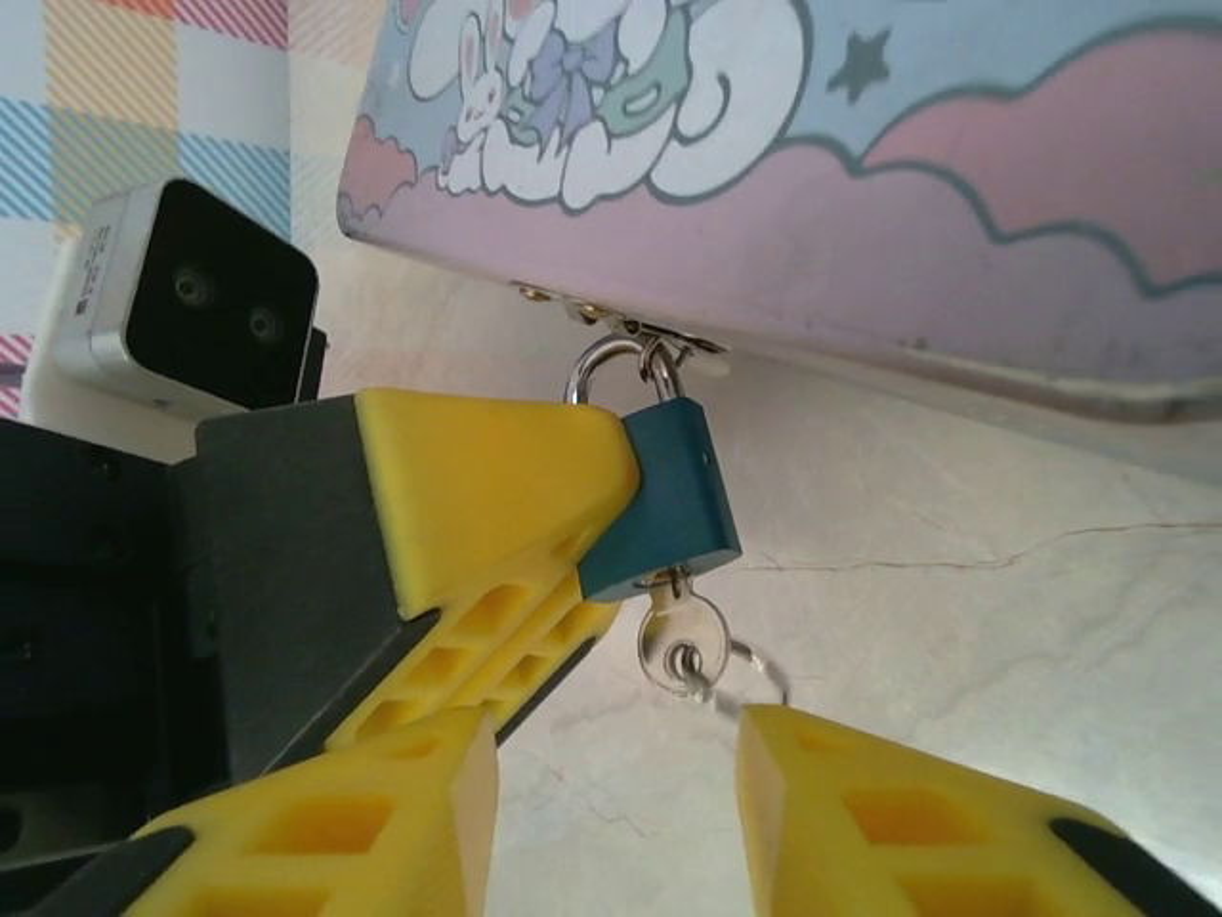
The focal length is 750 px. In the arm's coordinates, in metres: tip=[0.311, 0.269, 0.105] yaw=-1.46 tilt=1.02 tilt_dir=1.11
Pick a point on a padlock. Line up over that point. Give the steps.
Padlock: at (676, 524)
Going straight down, the gripper lands at: (997, 639)
Offset right in the image ≈ -0.004 m
Offset up in the image ≈ 0.027 m
Image right, in the arm's axes = (cos(yaw), sin(yaw)) = (cos(-1.46), sin(-1.46)) = (0.111, -0.994)
Image up, in the arm's axes = (-sin(yaw), cos(yaw)) = (0.994, 0.111)
Move = offset right * image right + offset up * image up = -0.004 * (0.111, -0.994) + 0.027 * (0.994, 0.111) = (0.026, 0.007) m
New position = tip + move = (0.311, 0.269) + (0.026, 0.007) = (0.337, 0.276) m
Length of the move = sqrt(0.026^2 + 0.007^2) = 0.027 m
Already lined up (within 0.02 m)? 0.027 >= 0.02, so no
